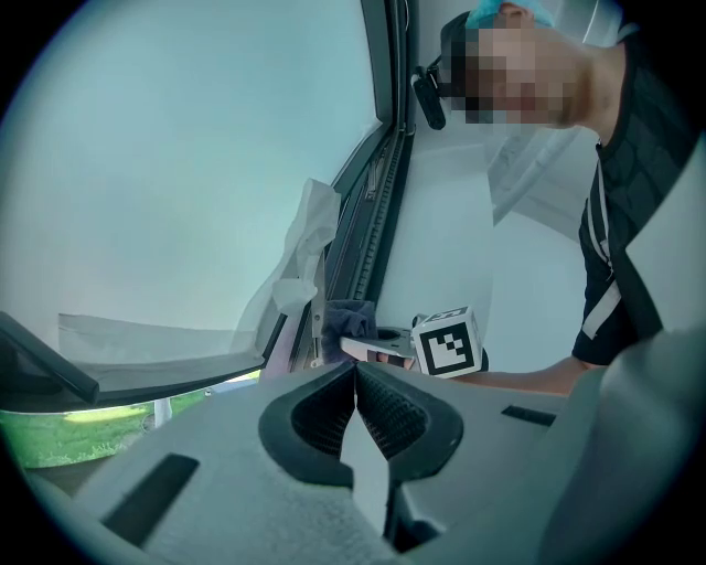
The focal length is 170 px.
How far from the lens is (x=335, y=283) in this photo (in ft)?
1.154

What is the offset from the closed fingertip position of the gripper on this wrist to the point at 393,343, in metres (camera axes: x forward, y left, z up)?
(0.111, -0.048, -0.036)

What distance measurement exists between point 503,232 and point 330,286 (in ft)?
4.404

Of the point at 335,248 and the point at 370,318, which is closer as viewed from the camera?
the point at 370,318

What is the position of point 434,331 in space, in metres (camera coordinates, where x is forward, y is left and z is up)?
(0.164, -0.086, -0.055)

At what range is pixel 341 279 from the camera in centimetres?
34.9

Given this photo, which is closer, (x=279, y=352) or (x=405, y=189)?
(x=279, y=352)

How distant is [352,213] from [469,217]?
12.11 inches

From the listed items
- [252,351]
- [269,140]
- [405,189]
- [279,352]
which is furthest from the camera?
[405,189]

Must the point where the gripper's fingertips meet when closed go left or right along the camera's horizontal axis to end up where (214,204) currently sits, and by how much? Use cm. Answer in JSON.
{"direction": "left", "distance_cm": 18.0}

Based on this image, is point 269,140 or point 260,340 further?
point 260,340

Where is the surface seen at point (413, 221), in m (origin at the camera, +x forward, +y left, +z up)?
(0.397, -0.152, 0.150)

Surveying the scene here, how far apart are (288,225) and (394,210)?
0.833 ft

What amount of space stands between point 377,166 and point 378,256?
0.266 m

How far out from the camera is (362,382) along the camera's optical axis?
0.304ft

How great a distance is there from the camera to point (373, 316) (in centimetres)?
26.5

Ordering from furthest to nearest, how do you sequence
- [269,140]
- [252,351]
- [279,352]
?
[279,352] > [252,351] > [269,140]

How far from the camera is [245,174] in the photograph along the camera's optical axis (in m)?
0.182

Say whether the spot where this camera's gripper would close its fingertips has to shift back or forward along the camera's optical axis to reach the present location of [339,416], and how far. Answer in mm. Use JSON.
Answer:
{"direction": "back", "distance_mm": 26}

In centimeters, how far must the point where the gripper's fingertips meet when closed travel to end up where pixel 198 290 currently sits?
23.2

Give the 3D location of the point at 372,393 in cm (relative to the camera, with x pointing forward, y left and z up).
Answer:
(8.4, -1.1, -6.5)

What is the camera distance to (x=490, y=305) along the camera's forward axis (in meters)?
0.317

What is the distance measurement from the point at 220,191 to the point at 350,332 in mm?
267

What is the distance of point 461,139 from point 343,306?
72.6 cm

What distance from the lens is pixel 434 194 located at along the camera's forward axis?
0.406 m

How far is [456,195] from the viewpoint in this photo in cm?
39.3

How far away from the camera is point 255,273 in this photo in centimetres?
26.8
